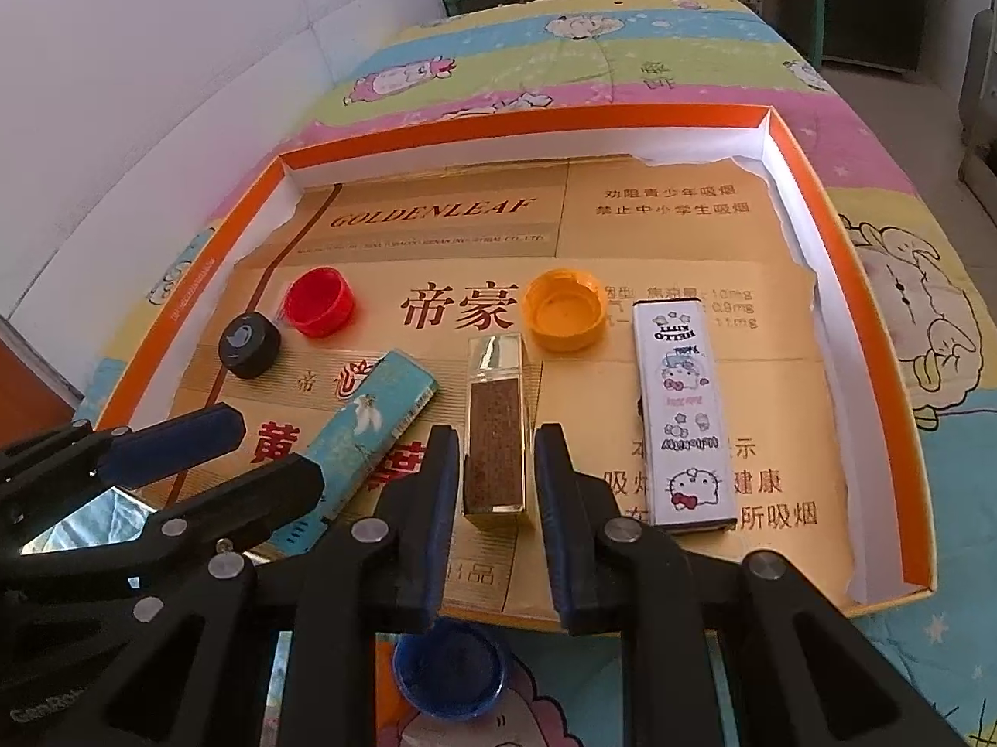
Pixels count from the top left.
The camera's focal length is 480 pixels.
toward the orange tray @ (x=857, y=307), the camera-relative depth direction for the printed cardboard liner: closer
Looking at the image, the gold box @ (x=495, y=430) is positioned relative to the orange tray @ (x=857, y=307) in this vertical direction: down.
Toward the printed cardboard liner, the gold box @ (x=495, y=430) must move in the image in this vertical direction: up.
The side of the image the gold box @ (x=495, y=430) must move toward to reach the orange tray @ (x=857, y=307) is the right.
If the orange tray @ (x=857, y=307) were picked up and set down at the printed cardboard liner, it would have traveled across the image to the left.
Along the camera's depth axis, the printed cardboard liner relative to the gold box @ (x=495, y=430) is farther.
